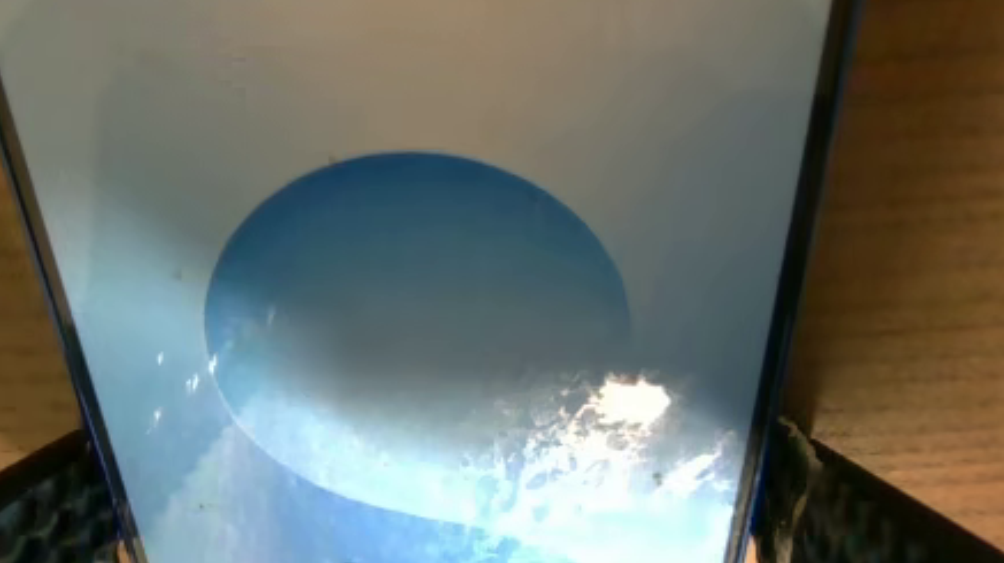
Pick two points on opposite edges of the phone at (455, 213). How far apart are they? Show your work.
True size ≈ 7.6 cm
Edge pixels: (24, 213), (814, 213)
Apparent size = 814 - 24 = 790 px
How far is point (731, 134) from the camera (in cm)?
6.7
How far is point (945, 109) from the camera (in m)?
0.07
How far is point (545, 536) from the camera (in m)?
0.09
